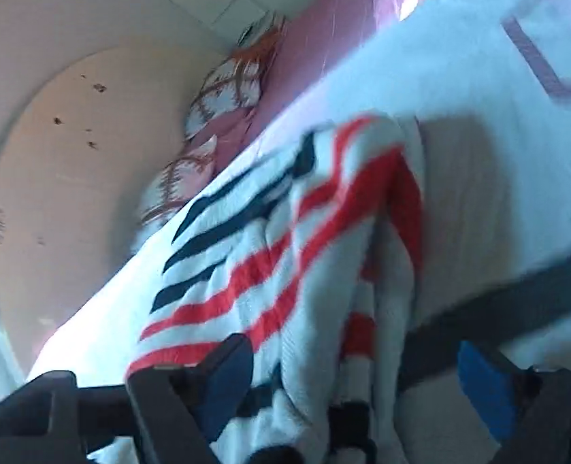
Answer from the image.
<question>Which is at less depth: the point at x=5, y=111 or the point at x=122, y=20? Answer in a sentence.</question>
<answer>It looks like the point at x=5, y=111 is nearer.</answer>
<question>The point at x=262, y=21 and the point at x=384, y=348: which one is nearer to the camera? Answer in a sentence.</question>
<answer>That would be the point at x=384, y=348.</answer>
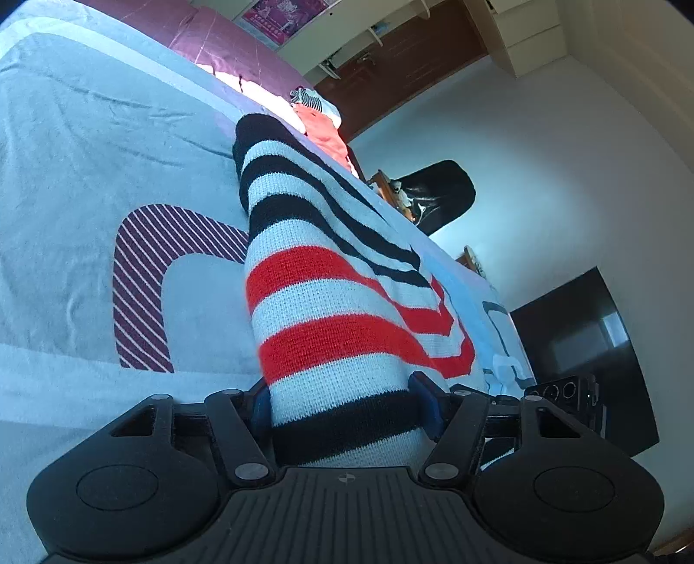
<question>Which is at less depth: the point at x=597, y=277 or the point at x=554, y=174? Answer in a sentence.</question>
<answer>It looks like the point at x=597, y=277 is nearer.</answer>
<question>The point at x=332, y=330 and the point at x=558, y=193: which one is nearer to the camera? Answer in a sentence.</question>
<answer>That would be the point at x=332, y=330.</answer>
